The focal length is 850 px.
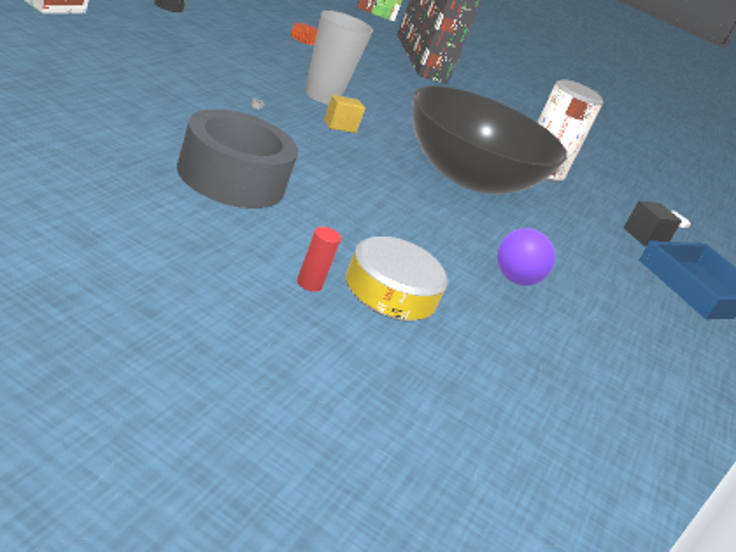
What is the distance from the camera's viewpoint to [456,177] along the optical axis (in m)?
0.982

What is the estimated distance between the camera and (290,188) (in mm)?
855

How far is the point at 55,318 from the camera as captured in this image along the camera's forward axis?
579 mm

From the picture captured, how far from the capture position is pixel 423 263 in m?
0.743

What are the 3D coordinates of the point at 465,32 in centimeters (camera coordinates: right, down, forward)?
(15.0, -37.7, 129.5)

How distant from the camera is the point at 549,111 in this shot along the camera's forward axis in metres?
1.096

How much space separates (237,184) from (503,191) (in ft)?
1.153

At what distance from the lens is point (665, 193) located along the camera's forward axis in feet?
4.111

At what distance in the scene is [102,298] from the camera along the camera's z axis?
612mm

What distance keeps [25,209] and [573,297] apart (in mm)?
524

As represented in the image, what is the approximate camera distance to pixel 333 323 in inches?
26.99

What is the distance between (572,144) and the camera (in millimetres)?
1100

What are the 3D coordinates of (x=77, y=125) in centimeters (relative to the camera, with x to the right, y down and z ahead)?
(-27.8, -14.6, 81.3)

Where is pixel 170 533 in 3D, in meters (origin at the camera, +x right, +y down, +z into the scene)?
(-0.106, 0.138, 0.470)
